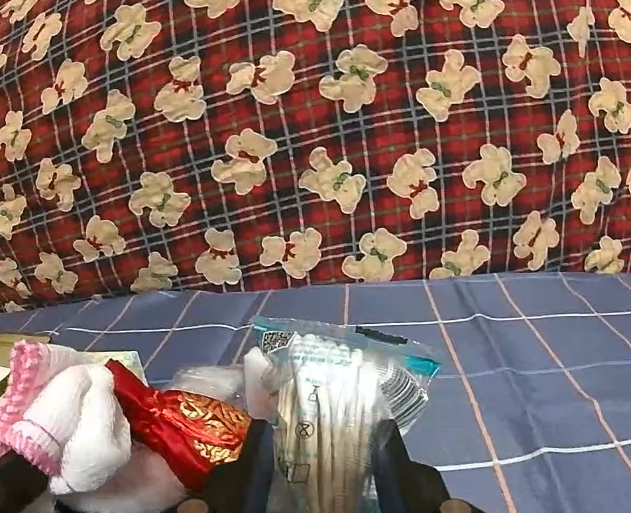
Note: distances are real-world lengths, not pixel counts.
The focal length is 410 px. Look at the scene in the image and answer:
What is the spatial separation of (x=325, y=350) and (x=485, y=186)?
15.18 inches

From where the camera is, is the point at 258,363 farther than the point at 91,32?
No

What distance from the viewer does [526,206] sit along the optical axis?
435 millimetres

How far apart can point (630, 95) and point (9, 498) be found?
638 millimetres

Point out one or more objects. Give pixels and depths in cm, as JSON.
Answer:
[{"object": "blue checked tabletop cloth", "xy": [614, 401], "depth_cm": 21.9}]

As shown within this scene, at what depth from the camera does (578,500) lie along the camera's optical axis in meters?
0.151

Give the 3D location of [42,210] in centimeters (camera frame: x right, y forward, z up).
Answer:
(-35.9, 45.1, 7.6)

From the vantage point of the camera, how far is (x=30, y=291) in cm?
50.5

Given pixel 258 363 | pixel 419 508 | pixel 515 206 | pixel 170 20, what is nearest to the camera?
pixel 419 508

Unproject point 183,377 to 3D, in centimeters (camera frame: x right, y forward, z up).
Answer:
(-9.6, 27.2, -8.5)

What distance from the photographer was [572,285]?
16.33 inches

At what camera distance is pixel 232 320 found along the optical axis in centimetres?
40.8

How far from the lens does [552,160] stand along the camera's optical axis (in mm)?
412

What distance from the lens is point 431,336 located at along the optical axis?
34.2cm

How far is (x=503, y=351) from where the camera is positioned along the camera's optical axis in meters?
0.303

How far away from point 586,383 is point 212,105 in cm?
43.7

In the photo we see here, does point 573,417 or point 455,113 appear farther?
point 455,113

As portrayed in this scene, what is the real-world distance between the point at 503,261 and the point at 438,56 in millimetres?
253
